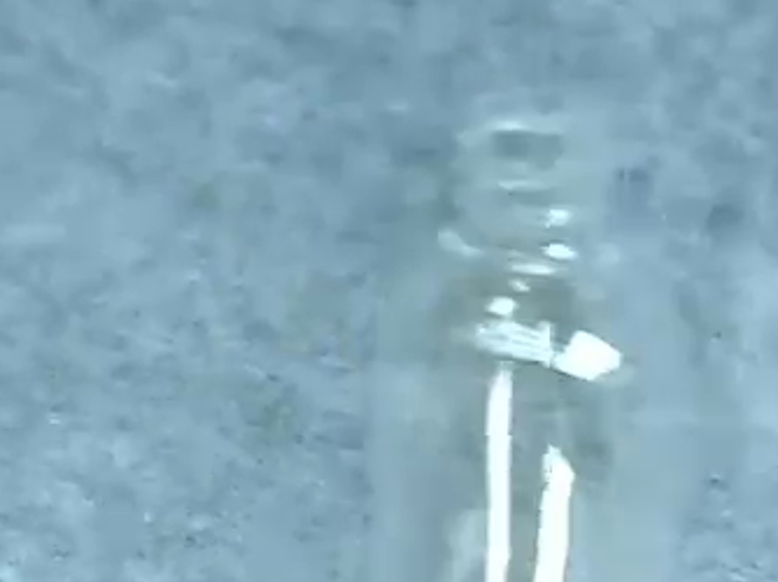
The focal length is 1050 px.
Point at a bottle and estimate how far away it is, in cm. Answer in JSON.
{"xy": [532, 452], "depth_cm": 16.7}
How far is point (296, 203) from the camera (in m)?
0.152
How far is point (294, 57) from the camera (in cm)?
14.3
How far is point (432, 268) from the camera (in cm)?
15.5
